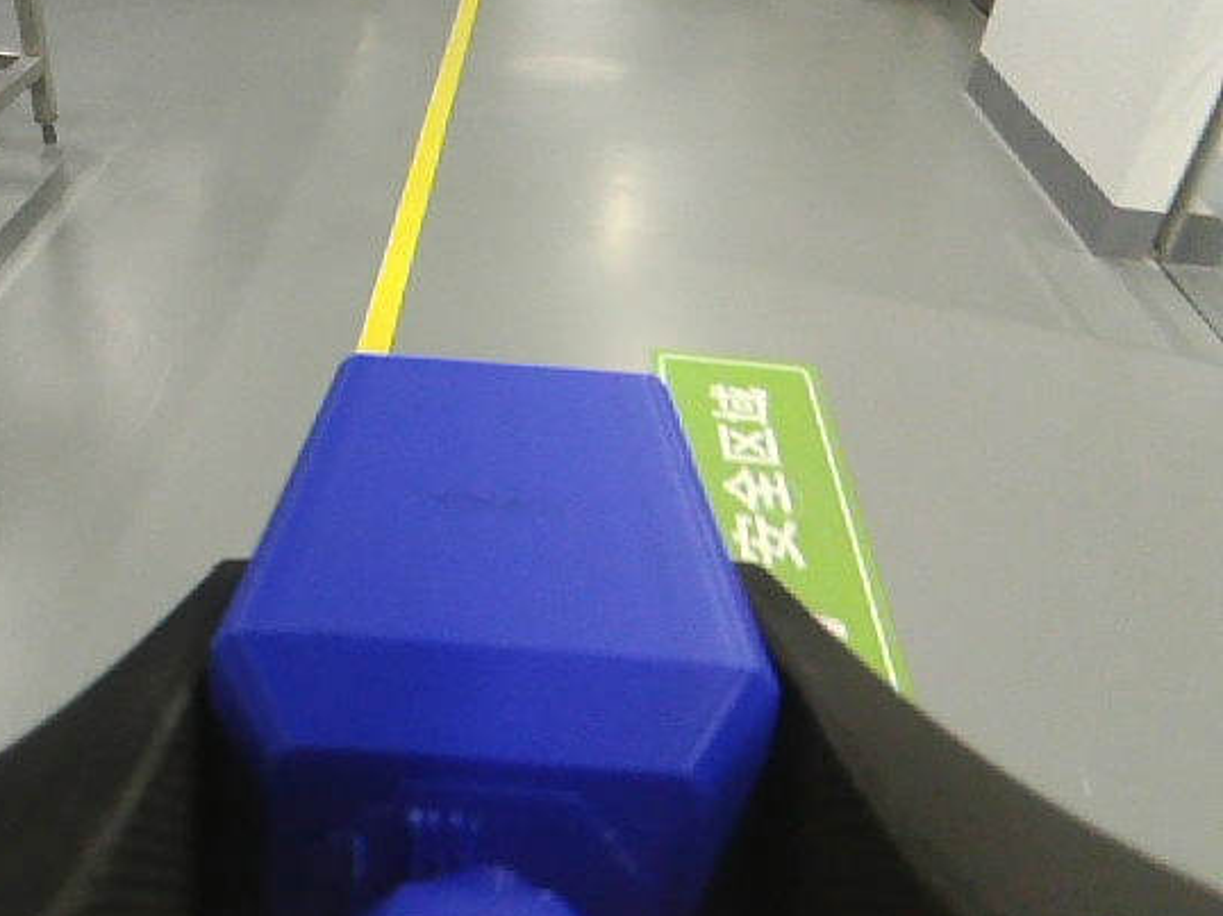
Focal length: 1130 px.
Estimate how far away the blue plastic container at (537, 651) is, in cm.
9.2
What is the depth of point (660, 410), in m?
0.15
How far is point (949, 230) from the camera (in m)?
2.48
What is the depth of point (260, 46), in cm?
307.6
